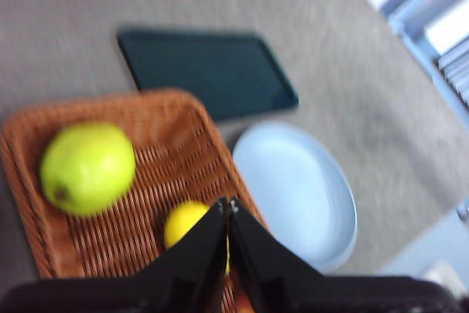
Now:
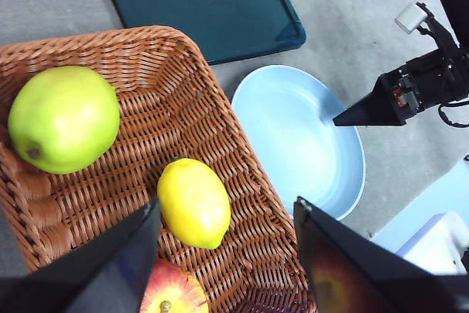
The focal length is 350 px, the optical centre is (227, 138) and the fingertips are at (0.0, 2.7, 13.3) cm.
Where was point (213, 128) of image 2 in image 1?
[215, 177]
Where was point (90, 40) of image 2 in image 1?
[113, 103]
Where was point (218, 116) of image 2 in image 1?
[221, 166]
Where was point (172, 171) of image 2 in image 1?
[177, 216]
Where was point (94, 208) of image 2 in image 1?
[104, 247]
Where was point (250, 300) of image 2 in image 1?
out of view
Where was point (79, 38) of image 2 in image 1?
[103, 101]
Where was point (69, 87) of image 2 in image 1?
[94, 140]
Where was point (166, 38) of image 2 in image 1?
[176, 101]
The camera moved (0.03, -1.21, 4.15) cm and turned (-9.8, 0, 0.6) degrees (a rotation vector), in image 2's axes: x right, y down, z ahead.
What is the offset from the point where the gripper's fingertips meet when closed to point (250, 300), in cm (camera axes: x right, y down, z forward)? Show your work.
In image 1: out of view, so can't triangulate
Depth ≈ 32.2 cm
Right of the camera ≈ 2.0 cm
Down from the camera ≈ 14.8 cm
From the fingertips = (right, down, depth) - fingertips = (2.0, 14.8, 32.2) - (0.0, 2.7, 13.3) = (2.0, 12.1, 18.9) cm
Would closing now pinch that exact spot? no
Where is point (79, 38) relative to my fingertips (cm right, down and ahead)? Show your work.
In image 1: (103, 101)
Lens distortion: small
Corrected for the turn = (103, 101) rotated by (9.8, 0, -0.6) degrees = (98, 40)
Parallax in x = 98 - 79 = 19 px
Pixels from centre = 98 - 227 = -129 px
Depth = (focal length × move right - pixels from centre × move ahead) / parallax = (350 × 0.03 - (-129) × 4.15) / 19 = (10.5 - (-535.35)) / 19 = 545.85 / 19 = 28.7 cm
Right of the camera = (x - centre x) × depth / focal length = (79 - 227) × 28.7 / 350 = -12.1 cm
Down from the camera = (y - centre y) × depth / focal length = (38 - 138) × 28.7 / 350 = -8.2 cm
From the fingertips = (right, down, depth) - fingertips = (-12.1, -8.2, 28.7) - (0.0, 2.7, 13.3) = (-12.1, -10.9, 15.4) cm
Would closing now pinch that exact spot? no
